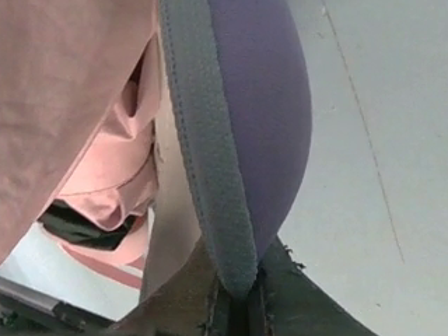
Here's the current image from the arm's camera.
i need the depth for the surface at (44, 133)
Report lengths in inches. about 5 inches
Give the depth of the surface at (409, 71) relative to the camera. Report lengths in inches. about 6 inches
Estimate depth: the surface at (88, 123). Report lengths in inches. about 5 inches
Where along the depth axis is the surface at (217, 189), counting from the camera (inches)? about 4 inches
What distance separates the surface at (228, 266) from the camera (inches)? about 4 inches
Please compute the straight-line distance between the surface at (409, 71) and the surface at (44, 133). Report lengths in inches. about 3 inches
So how far away from us is the surface at (21, 1) in this picture (inches)? about 4 inches
I'd like the distance from the camera to the surface at (93, 121). Report lengths in inches. about 5 inches
